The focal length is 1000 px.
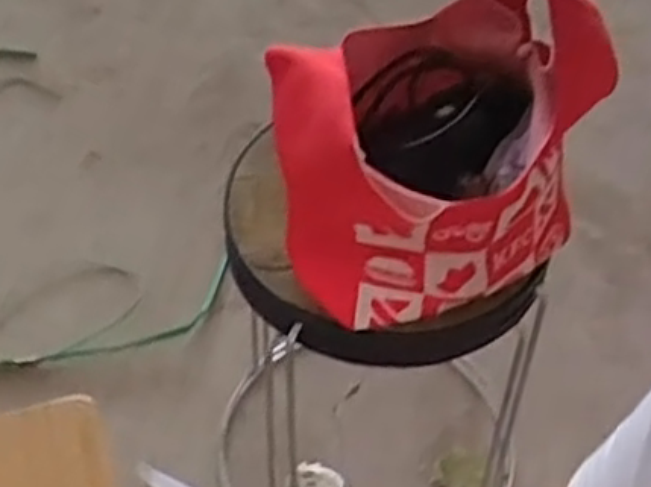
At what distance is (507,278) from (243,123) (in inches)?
32.82

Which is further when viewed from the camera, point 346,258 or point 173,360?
point 173,360

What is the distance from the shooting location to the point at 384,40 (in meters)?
0.763

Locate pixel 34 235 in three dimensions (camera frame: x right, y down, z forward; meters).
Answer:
(-0.398, -0.010, 1.379)

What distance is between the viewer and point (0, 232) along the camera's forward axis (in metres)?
1.368

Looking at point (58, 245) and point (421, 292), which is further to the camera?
point (58, 245)

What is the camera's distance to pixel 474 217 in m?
0.664

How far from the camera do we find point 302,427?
47.23 inches

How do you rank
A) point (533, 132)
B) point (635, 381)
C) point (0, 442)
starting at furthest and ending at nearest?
point (635, 381) > point (533, 132) > point (0, 442)

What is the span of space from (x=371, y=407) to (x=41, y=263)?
1.655 ft

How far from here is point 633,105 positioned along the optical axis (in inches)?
59.81

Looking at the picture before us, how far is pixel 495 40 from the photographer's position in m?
0.749

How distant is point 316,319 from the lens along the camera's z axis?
0.777 metres

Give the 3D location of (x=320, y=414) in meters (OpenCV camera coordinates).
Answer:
(-0.005, 0.210, 1.219)

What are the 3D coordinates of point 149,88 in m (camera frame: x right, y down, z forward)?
(-0.256, -0.225, 1.464)

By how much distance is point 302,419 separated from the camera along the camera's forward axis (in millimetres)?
1200

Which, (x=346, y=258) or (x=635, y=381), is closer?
(x=346, y=258)

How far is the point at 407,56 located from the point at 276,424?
0.563m

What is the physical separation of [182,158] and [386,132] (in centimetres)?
71.3

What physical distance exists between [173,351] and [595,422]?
1.764 ft

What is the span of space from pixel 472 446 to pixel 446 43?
2.008ft

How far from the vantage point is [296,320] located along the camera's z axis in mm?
791

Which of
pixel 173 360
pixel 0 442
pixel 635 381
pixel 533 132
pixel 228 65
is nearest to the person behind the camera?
pixel 0 442
